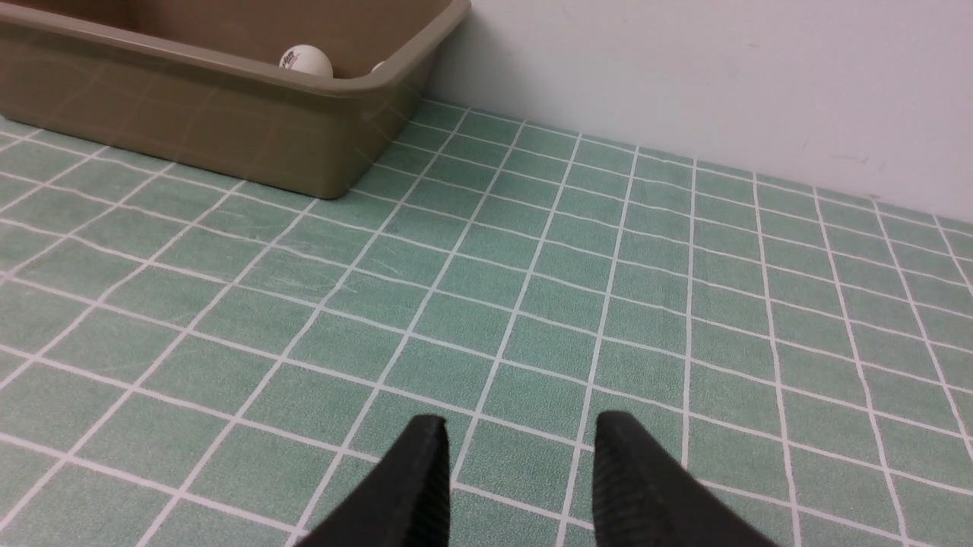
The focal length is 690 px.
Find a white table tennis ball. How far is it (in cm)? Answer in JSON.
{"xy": [309, 54], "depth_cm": 52.5}
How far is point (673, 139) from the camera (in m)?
0.574
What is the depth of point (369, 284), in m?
0.379
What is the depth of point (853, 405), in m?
0.357
